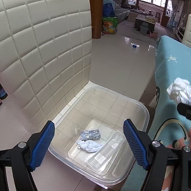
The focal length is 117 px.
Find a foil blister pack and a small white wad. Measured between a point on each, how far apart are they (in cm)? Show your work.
Foil blister pack: at (91, 134), depth ≈ 41.8 cm
Small white wad: at (89, 146), depth ≈ 38.2 cm
Difference in the image plane ≈ 3.1 cm
Depth difference = 41.8 - 38.2 = 3.6 cm
Straight-line distance = √(difference in the image plane² + depth difference²) = √(3.1² + 3.6²) = 4.8 cm
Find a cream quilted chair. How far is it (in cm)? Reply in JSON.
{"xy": [36, 41], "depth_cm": 26.4}
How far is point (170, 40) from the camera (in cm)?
42.9
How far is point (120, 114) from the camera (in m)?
0.428
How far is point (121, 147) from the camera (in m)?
0.386
